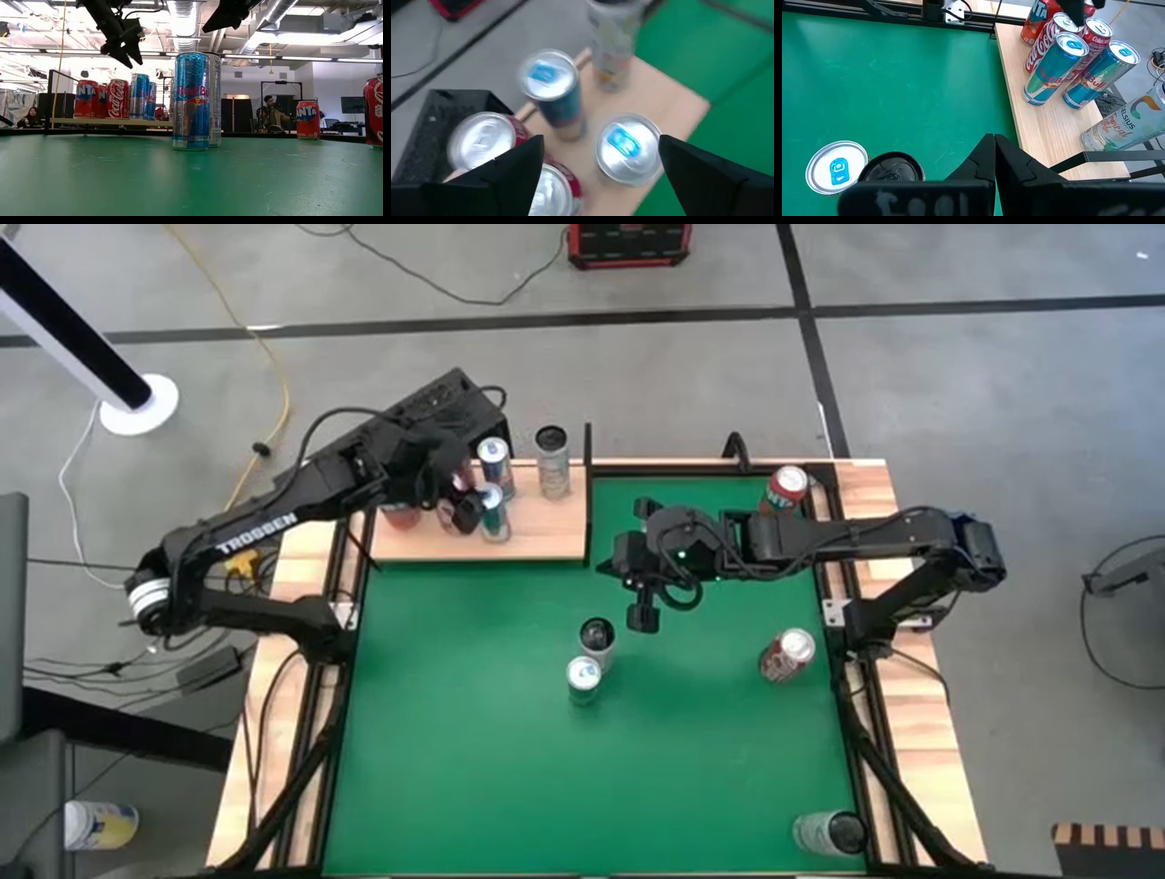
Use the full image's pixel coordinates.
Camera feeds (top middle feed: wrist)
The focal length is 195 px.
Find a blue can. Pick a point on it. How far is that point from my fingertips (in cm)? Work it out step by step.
Where the fingertips would meet: at (601, 144), depth ≈ 11.0 cm
Blue can: at (628, 150), depth ≈ 13.7 cm
Ahead = object depth - fingertip depth = 13.7 - 11.0 = 2.7 cm
Right of the fingertips ≈ 2.2 cm
Down from the fingertips ≈ 1.0 cm
Total distance = √(ahead² + right² + down²) = √(2.7² + 2.2² + 1.0²) = 3.6 cm
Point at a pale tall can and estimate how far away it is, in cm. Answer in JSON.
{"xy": [612, 42], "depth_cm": 20.5}
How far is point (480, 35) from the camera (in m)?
1.57
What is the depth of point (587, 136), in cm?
28.2
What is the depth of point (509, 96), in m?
1.31
